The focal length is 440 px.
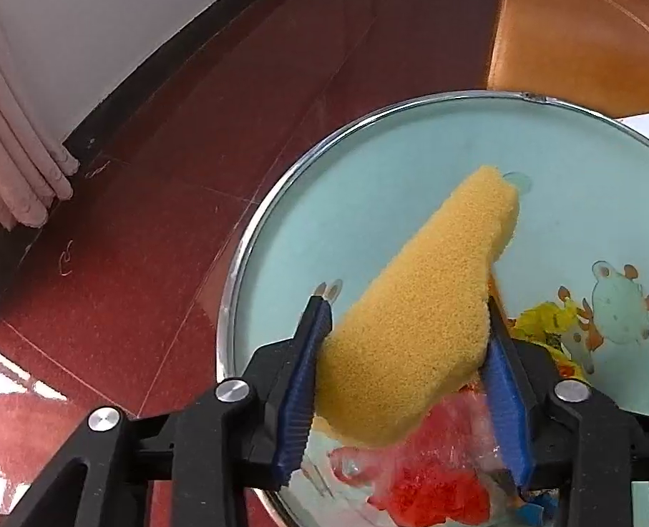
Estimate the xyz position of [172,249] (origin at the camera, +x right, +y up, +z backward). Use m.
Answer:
(-0.320, 0.022, -0.895)

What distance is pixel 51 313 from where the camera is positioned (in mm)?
810

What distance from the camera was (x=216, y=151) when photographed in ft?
3.421

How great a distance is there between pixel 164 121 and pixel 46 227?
431 millimetres

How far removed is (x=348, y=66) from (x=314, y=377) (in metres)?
1.284

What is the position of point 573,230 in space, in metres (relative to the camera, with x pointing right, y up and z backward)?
(0.145, 0.016, -0.230)

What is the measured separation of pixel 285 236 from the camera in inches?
6.57

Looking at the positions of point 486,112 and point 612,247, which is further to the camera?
point 612,247

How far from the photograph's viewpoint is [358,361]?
101 mm

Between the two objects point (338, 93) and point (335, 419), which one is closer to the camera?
point (335, 419)

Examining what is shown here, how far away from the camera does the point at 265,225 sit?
15.8cm

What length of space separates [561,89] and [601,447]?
0.745 m

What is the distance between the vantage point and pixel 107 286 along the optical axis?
0.845 metres

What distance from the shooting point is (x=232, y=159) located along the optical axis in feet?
3.370

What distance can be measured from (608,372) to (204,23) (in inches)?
56.90

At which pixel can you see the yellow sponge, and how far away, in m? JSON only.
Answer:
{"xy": [421, 324], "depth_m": 0.101}

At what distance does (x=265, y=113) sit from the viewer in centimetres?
112.1

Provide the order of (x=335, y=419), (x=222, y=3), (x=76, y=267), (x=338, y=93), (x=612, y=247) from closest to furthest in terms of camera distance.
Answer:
(x=335, y=419)
(x=612, y=247)
(x=76, y=267)
(x=338, y=93)
(x=222, y=3)
